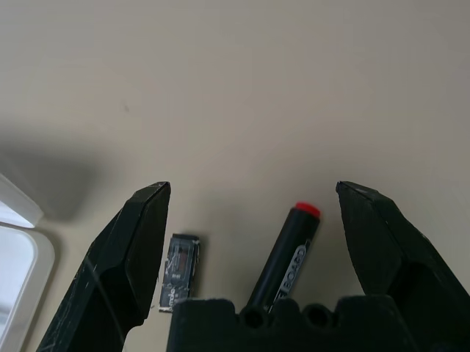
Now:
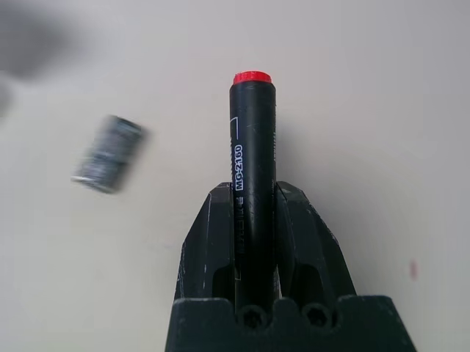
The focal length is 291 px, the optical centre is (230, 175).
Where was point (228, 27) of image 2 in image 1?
[217, 96]
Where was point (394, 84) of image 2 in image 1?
[403, 91]
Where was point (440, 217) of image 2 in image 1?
out of view
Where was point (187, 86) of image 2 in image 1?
[199, 170]
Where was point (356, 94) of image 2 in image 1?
[370, 116]
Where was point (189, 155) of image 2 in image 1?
[227, 242]
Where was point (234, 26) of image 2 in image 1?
[223, 92]
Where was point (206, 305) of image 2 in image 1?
on the gripper
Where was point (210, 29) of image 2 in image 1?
[200, 104]
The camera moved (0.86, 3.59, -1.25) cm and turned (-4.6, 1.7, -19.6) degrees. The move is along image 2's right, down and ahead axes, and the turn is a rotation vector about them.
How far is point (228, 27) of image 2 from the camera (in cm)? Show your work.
Match in image 1: (217, 96)
Lens distortion: small
With the camera's turn undone = (217, 96) rotated by (4.6, -1.7, 19.6) degrees = (240, 69)
Shift in y = 69 - 27 = 42 px
Pixels from centre = 69 - 175 = -106 px
Depth = (focal length * move down - pixels from centre * move ahead) / shift = (291 * 3.59 - (-106) * (-1.25)) / 42 = (1044.69 - 132.5) / 42 = 912.19 / 42 = 21.7 cm
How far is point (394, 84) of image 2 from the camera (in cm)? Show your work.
Match in image 1: (403, 91)
Lens distortion: small
With the camera's turn undone = (403, 91) rotated by (4.6, -1.7, 19.6) degrees = (417, 130)
Shift in y = 130 - 84 = 46 px
Pixels from centre = 130 - 175 = -45 px
Depth = (focal length * move down - pixels from centre * move ahead) / shift = (291 * 3.59 - (-45) * (-1.25)) / 46 = (1044.69 - 56.25) / 46 = 988.44 / 46 = 21.5 cm
